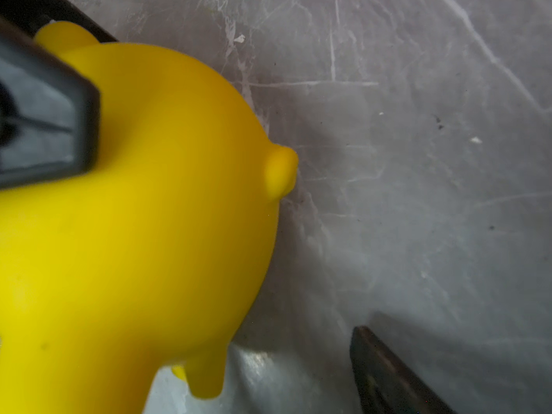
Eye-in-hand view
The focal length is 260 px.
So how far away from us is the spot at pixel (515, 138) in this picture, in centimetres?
11.1 centimetres

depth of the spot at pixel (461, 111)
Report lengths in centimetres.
11.9 centimetres

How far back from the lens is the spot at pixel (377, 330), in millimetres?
110 millimetres

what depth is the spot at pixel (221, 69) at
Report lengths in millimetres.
163 millimetres

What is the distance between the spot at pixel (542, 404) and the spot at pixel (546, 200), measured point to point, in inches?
2.4 inches

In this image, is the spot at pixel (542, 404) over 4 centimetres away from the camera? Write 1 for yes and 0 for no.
1

